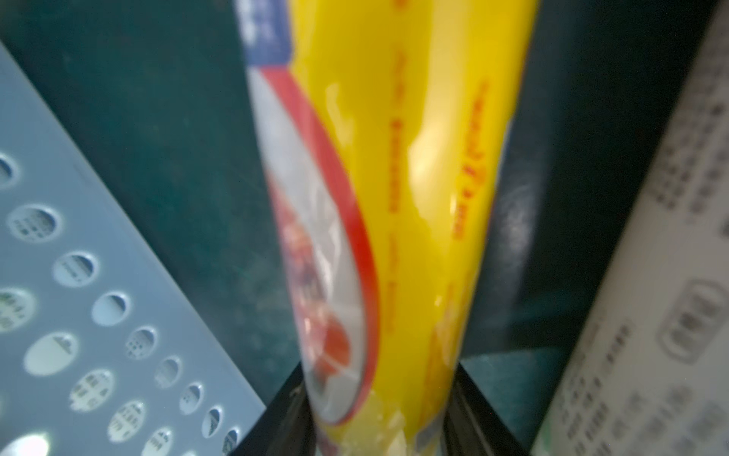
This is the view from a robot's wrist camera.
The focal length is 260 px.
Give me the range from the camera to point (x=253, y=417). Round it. 12 centimetres
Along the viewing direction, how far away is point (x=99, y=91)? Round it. 8 centimetres
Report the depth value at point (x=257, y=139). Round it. 7 centimetres
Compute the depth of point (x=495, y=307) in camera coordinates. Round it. 9 centimetres
